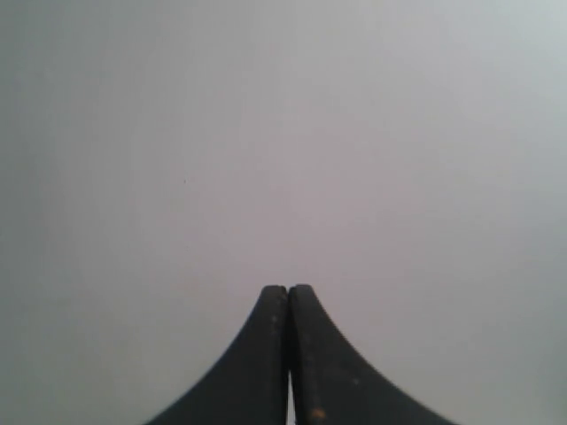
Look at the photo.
The plain wall located at (283,134) from pixel (272,239), distance? (Unit: m) Use a full sentence.
The direct distance between the plain wall located at (283,134) and pixel (272,239) works out to 0.17 m.
How far back from the lens is the plain wall located at (283,134)? (Unit: m) Use a full sentence.
From the lens, the plain wall located at (283,134) is about 0.70 m away.
Pixel (533,193) is how far from pixel (218,253)? (Unit: m) Use a full sentence.
Taking depth into account, pixel (218,253) and pixel (533,193) are 0.51 m apart.
